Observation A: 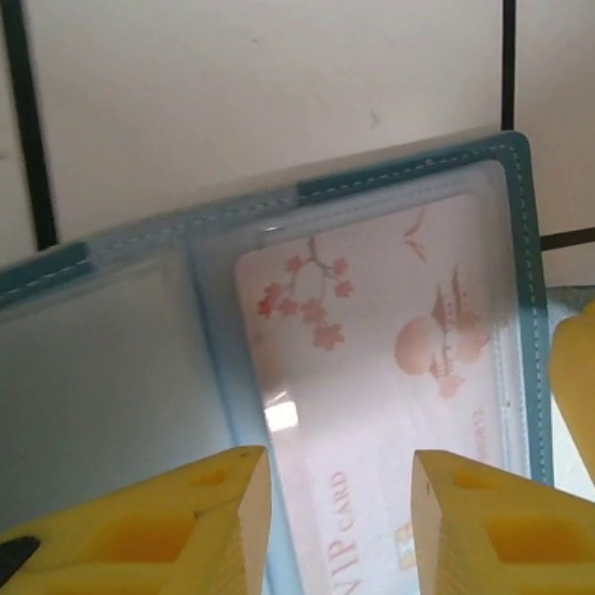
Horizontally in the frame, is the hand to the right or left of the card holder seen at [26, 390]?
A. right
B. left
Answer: A.
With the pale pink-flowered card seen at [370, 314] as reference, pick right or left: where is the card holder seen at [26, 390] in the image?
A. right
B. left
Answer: B.
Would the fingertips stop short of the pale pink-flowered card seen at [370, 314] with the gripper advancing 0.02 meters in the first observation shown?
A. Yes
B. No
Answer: A.
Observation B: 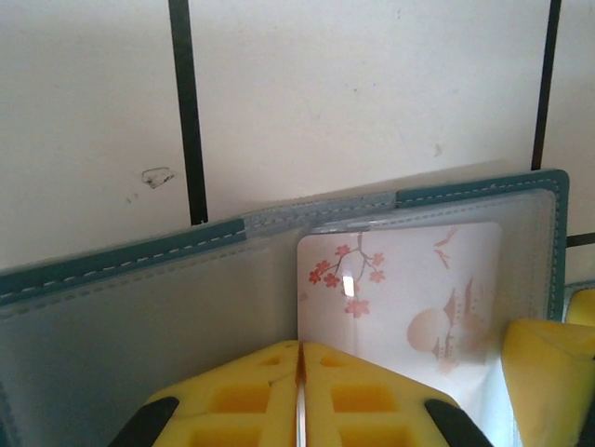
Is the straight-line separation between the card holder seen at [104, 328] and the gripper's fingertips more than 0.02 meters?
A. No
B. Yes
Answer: B.
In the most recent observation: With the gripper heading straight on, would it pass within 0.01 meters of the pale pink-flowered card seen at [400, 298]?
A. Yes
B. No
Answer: B.
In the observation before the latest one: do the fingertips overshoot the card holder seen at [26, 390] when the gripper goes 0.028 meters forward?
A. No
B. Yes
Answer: B.
